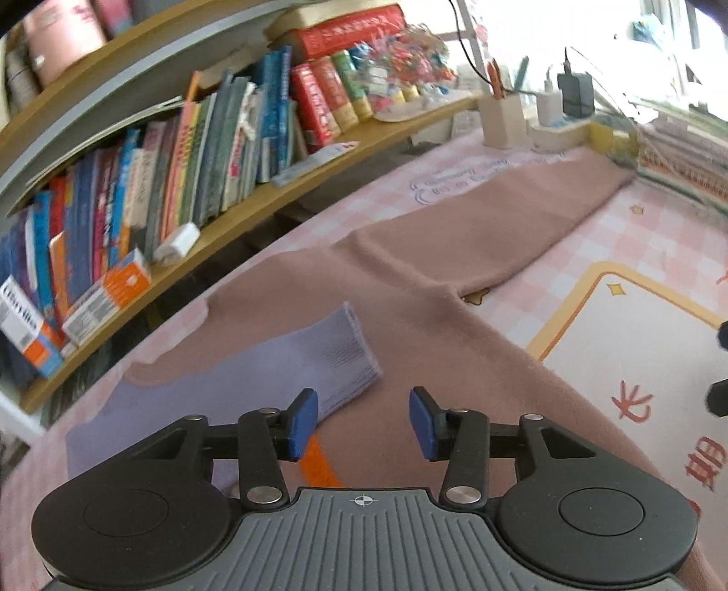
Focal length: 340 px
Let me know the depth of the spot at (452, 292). 0.231 m
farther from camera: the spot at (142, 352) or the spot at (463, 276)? the spot at (142, 352)
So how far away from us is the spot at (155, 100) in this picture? 0.401 m
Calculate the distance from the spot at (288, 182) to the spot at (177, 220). 0.159 m
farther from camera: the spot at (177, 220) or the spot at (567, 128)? the spot at (177, 220)
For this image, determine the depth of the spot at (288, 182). 0.415 m
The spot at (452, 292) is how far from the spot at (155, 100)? 0.557 m
